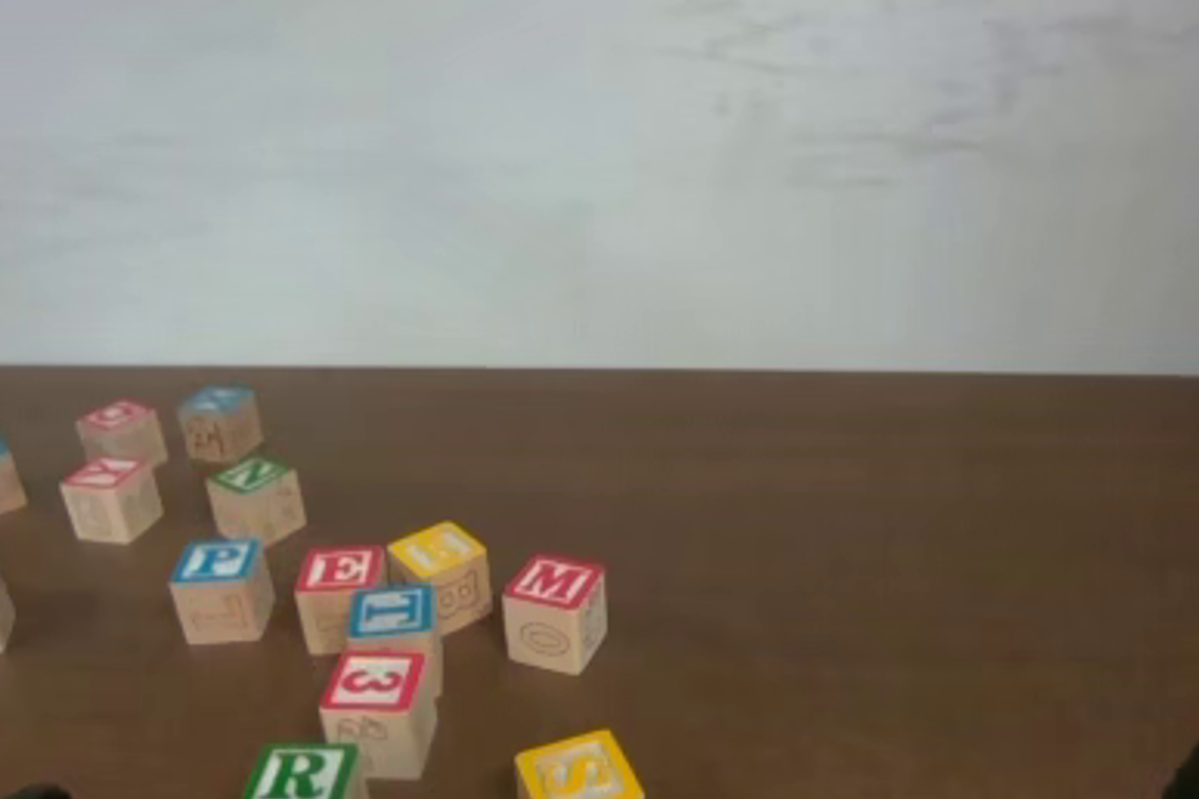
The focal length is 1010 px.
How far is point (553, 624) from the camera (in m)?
0.374
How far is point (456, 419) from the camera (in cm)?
58.0
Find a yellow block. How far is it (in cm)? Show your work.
Position in the image: (580, 781)
Edge pixels: (531, 792), (626, 763)
Span in the image = √((626 - 531)² + (792 - 763)²) = 99 px
Physical span ≈ 2.9 cm
Distance from the camera = focal length · physical span / span in the image = 1010 · 2.9 / 99 = 29.6 cm
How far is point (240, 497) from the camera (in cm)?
45.7
